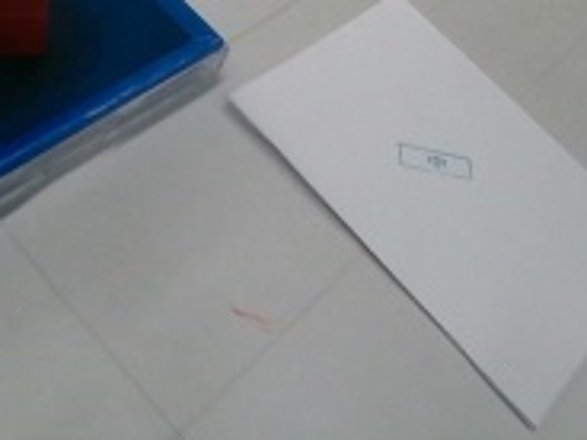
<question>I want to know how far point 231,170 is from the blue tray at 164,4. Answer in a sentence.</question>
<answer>The Euclidean distance from point 231,170 to the blue tray at 164,4 measures 6.5 cm.</answer>
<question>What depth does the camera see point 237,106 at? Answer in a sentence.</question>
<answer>In this image, the depth of point 237,106 is roughly 24.6 cm.</answer>
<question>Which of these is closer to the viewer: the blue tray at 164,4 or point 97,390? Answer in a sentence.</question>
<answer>Between the blue tray at 164,4 and point 97,390, the one that comes first in depth is point 97,390.</answer>
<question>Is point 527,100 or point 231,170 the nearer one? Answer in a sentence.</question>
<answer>Looking at point 527,100 and point 231,170, the camera sits closer to point 231,170.</answer>
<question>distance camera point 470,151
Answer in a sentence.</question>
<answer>By my estimate, point 470,151 is 27.7 cm from the camera.</answer>
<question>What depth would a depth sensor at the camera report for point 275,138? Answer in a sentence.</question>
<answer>By my estimate, point 275,138 is 24.6 cm from the camera.</answer>
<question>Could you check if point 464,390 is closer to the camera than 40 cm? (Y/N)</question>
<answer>Y</answer>
